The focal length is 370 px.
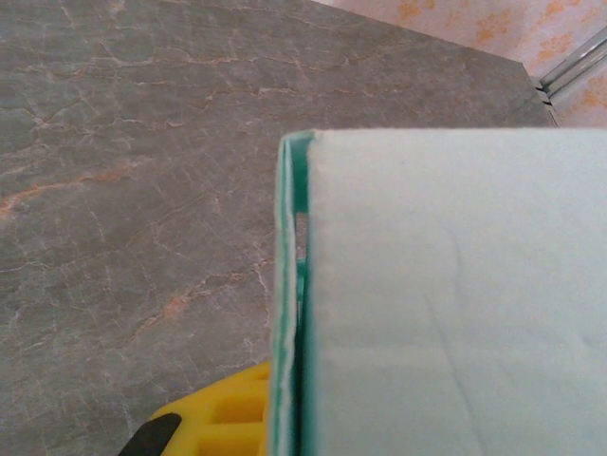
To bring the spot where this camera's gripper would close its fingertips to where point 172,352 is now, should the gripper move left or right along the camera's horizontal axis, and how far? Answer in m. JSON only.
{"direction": "left", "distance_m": 0.077}

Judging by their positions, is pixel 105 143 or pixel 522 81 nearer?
pixel 105 143

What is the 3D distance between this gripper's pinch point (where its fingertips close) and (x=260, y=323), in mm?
162

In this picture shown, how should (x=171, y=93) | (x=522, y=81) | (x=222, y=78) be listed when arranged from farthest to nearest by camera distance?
1. (x=522, y=81)
2. (x=222, y=78)
3. (x=171, y=93)

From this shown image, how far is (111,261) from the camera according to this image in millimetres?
229

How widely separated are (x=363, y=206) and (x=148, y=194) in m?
0.226

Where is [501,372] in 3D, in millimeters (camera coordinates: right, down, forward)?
(29, 21, 53)

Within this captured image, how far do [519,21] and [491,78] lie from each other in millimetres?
84

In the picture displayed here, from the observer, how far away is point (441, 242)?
0.200 feet

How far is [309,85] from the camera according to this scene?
0.369m

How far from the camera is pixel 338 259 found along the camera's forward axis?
6.1 centimetres

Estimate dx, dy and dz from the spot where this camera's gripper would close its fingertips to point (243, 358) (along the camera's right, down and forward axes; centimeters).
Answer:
(-3.7, 4.8, 14.4)

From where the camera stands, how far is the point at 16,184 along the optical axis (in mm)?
226

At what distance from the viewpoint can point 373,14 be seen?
1.529 ft

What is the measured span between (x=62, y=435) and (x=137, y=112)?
8.38 inches

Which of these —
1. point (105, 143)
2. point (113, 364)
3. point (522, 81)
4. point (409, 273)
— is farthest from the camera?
point (522, 81)

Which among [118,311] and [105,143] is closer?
[118,311]

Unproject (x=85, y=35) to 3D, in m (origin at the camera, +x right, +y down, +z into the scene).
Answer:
(-0.167, -0.151, 0.289)

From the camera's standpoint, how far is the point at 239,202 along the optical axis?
28.3cm

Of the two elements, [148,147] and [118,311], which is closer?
[118,311]

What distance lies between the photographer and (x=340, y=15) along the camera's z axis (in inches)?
17.46

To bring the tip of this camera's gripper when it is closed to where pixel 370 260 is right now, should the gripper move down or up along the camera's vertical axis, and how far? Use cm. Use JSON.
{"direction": "up", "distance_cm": 3.0}

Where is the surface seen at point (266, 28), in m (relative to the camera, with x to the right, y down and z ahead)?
(-0.033, -0.205, 0.380)

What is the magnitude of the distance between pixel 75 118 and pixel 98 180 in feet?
0.167

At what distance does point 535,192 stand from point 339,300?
0.039 meters

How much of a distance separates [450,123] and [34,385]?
454mm

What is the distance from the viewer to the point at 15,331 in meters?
0.196
